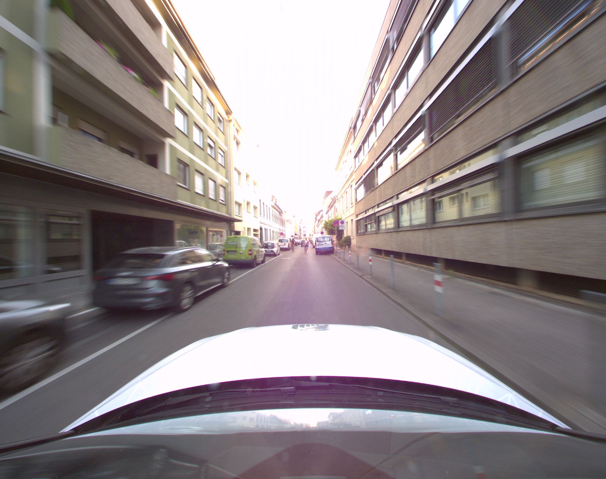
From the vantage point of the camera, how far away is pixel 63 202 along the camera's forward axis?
624cm

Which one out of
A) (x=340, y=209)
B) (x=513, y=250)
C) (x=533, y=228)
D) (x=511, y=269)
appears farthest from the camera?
(x=340, y=209)

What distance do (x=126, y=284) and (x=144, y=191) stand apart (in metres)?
4.68

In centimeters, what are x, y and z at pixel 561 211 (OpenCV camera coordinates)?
(464, -47, 414)

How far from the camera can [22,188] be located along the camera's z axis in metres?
5.34

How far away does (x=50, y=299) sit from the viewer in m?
2.83

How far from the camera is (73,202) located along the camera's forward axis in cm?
654

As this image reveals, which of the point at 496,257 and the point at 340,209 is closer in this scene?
the point at 496,257

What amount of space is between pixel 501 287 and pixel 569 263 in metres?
1.91

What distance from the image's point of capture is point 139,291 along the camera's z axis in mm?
4373

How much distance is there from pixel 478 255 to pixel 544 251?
5.85 feet

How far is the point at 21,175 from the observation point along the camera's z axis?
528 cm

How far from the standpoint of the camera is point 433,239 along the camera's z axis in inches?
337

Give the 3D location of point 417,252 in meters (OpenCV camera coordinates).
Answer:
(4.81, 0.64, 9.86)

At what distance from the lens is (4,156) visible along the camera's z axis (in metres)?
4.28

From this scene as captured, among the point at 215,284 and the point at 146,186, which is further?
the point at 146,186

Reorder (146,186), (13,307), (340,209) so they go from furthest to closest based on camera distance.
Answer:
(340,209)
(146,186)
(13,307)

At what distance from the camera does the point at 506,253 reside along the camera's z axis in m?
5.42

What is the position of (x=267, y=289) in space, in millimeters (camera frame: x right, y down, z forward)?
(-1211, 1542, 6910)

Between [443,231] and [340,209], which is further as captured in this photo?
[340,209]

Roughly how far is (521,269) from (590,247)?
1.80 m

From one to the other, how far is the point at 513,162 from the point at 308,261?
1194 cm

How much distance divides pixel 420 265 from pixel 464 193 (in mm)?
4248
